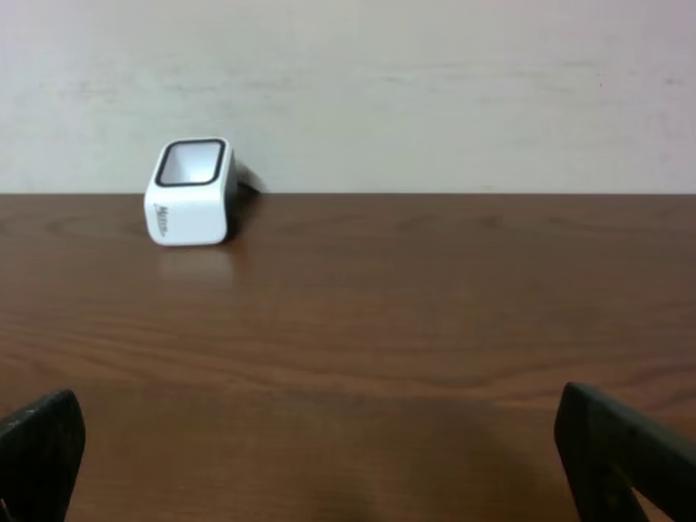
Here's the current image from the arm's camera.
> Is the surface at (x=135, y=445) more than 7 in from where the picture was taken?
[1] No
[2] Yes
[2] Yes
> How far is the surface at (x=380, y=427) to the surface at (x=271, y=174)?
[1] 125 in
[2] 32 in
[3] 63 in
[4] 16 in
[4] 16 in
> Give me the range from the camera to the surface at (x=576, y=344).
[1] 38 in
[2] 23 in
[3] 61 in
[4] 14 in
[4] 14 in
